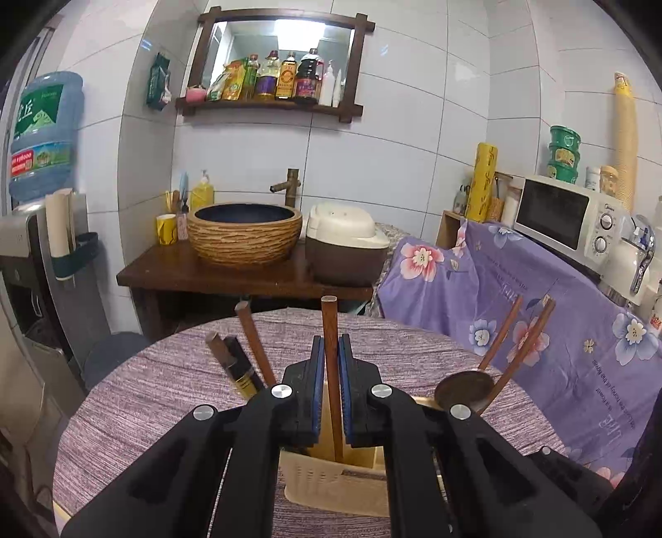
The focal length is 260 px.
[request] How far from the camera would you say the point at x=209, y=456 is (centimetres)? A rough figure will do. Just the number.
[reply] 5
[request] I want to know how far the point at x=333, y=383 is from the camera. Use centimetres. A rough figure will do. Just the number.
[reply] 12
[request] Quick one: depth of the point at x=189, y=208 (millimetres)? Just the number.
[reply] 888
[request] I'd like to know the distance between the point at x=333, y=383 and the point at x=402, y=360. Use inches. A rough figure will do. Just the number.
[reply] 14
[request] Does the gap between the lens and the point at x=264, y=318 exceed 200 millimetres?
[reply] yes
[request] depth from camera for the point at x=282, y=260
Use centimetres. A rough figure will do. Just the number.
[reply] 79
